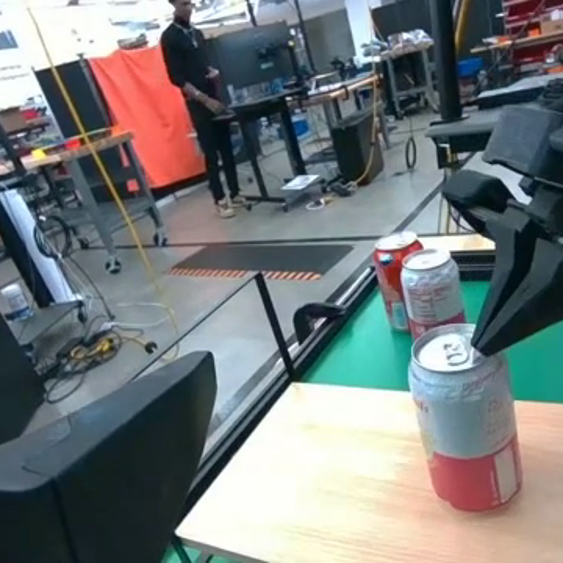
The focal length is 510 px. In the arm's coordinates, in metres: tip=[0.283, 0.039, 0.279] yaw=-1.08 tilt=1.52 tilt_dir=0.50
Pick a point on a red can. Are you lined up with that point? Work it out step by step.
Red can: at (466, 423)
Spot straight below the gripper: below the picture
Offset right in the picture ~ 0.032 m
Offset up in the picture ~ 0.163 m
Picture right, in the arm's axes = (cos(yaw), sin(yaw)) = (cos(-1.08), sin(-1.08)) = (0.471, -0.882)
Picture up, in the arm's axes = (-sin(yaw), cos(yaw)) = (0.882, 0.471)
Move = offset right * picture right + offset up * picture up = 0.032 * (0.471, -0.882) + 0.163 * (0.882, 0.471) = (0.159, 0.049) m
Goal = tip + move = (0.283, 0.039) + (0.159, 0.049) = (0.442, 0.088) m
Length of the move = sqrt(0.159**2 + 0.049**2) = 0.166 m
Lined up (within 0.02 m)? 0.166 >= 0.02, so no
